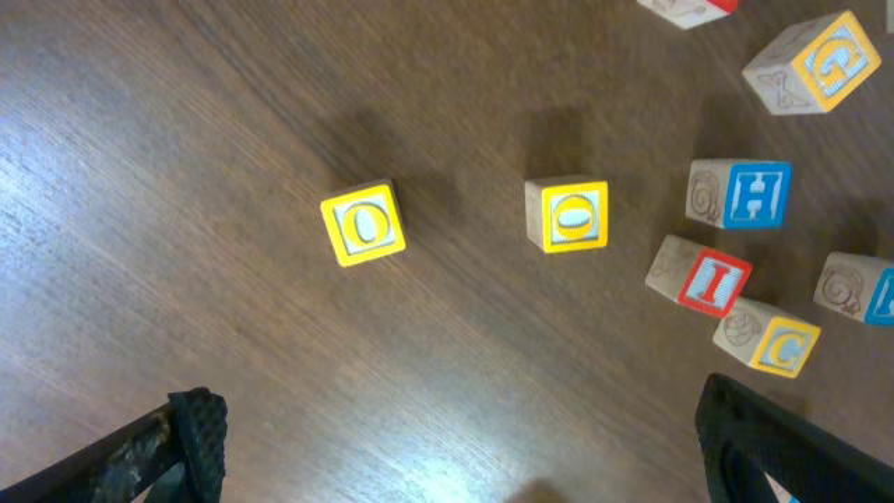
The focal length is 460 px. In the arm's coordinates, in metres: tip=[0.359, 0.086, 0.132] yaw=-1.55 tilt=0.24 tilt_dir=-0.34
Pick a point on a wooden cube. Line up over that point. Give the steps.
Wooden cube: pixel (820, 57)
Spot straight below the gripper: (421, 255)
Gap right in the image ≈ 0.172 m
Gap up in the image ≈ 0.093 m
Image right, in the arm's axes = (cos(yaw), sin(yaw)) = (cos(-1.55), sin(-1.55)) = (0.021, -1.000)
Image up, in the arm's axes = (-sin(yaw), cos(yaw)) = (1.000, 0.021)
Move = gap right × image right + gap up × image up = 0.172 × (0.021, -1.000) + 0.093 × (1.000, 0.021) = (0.097, -0.170) m
Target = tip + move = (0.359, 0.086) + (0.097, -0.170) = (0.456, -0.084) m
Length of the move = √(0.097² + (-0.170)²) = 0.196 m
Lined up already (within 0.02 m)? 0.196 ≥ 0.02, so no
